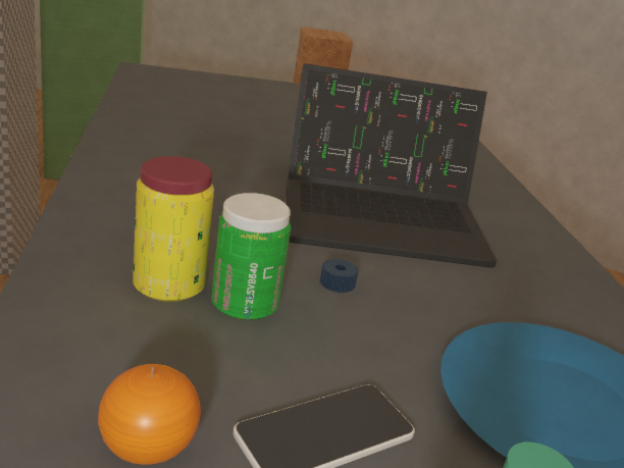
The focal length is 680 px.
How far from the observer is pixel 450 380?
0.693m

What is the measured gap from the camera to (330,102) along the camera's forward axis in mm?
1096

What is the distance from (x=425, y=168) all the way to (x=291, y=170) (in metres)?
0.223

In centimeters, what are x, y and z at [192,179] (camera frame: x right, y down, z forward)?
(-12.5, -5.7, 71.7)

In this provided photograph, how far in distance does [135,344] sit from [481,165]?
0.882m

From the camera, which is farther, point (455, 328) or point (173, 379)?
point (455, 328)

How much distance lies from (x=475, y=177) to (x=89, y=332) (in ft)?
2.712

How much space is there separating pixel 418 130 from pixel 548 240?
27.4 centimetres

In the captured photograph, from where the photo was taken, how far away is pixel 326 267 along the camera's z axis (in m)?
0.847

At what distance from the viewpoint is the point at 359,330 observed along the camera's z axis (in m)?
0.775

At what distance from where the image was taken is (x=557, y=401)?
70.5 centimetres

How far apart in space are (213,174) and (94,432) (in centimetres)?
59.4

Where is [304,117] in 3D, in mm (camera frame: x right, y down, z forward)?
(-12, -188, 1098)

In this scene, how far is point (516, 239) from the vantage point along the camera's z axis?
3.499 feet

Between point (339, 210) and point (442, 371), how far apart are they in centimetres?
38.5

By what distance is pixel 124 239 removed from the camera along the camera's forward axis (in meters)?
0.883

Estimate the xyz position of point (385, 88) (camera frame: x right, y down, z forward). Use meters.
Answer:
(0.120, -0.236, 1.097)

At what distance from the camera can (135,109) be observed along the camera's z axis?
4.411 feet

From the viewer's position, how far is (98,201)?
0.967 m
